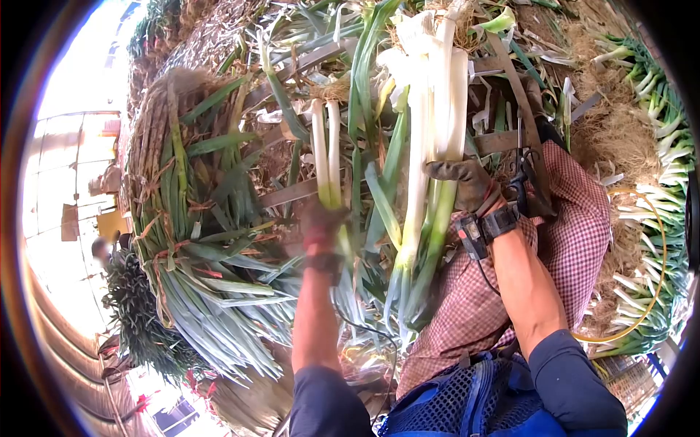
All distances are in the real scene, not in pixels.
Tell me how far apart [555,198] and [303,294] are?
1.765 feet

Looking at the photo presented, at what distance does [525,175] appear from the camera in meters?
0.348

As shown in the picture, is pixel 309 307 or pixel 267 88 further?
pixel 267 88

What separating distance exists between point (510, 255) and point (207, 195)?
64.7 centimetres

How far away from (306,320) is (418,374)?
0.250m

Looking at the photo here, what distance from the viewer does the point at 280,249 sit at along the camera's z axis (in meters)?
0.604

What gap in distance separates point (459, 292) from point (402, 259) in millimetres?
123

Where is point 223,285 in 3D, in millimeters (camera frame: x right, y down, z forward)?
(-333, 150, 434)

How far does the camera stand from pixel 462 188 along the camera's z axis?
29.9cm

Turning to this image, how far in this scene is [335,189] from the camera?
0.474m

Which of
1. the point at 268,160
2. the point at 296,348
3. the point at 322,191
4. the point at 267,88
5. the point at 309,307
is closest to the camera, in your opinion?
the point at 296,348

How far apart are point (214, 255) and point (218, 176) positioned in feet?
0.695

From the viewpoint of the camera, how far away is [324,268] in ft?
1.222

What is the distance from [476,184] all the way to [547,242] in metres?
0.262

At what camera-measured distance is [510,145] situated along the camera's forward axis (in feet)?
1.191

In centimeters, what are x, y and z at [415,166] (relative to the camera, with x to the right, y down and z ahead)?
(6.9, -7.6, 29.8)

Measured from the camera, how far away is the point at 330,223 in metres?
0.407

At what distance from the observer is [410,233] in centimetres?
34.9

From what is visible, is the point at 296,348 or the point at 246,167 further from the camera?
the point at 246,167

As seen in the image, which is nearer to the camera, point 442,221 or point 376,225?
point 442,221

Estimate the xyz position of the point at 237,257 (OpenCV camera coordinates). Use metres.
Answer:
(-0.282, 0.080, 0.432)

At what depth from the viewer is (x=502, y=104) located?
56.3 centimetres

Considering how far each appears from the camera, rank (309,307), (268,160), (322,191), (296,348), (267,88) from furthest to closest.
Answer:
(268,160)
(267,88)
(322,191)
(309,307)
(296,348)
